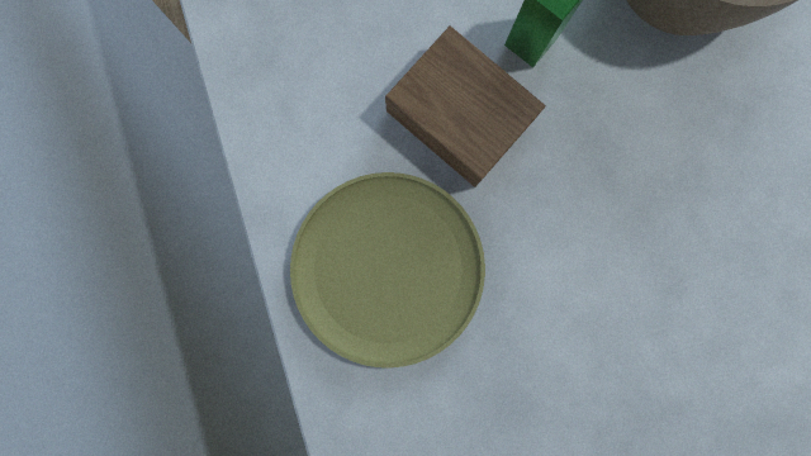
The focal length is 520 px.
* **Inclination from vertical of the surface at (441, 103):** 90°
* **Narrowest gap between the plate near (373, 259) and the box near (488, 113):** 1.7 cm
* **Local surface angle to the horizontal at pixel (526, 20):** 90°
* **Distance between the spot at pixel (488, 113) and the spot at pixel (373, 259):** 12.3 cm
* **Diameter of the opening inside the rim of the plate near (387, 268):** 12.5 cm
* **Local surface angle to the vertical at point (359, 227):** 90°
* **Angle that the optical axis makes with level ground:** 85°
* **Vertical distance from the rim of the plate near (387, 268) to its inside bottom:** 0.8 cm
